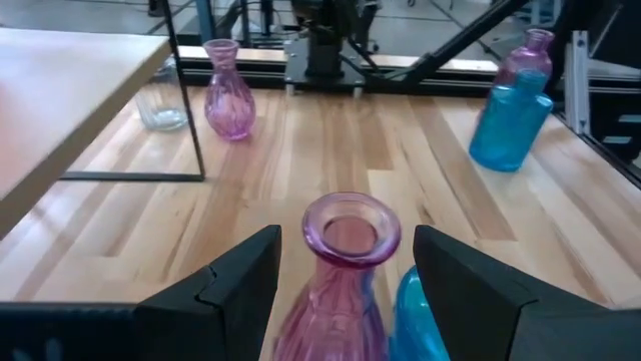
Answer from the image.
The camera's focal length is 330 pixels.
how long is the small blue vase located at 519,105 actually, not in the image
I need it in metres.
0.116 m
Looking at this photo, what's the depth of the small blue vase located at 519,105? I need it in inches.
13.9 in
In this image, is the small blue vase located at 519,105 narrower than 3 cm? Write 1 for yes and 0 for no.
0
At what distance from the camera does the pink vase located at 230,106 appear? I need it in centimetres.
38.1 cm
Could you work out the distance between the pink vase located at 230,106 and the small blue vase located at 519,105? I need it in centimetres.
32.5 cm
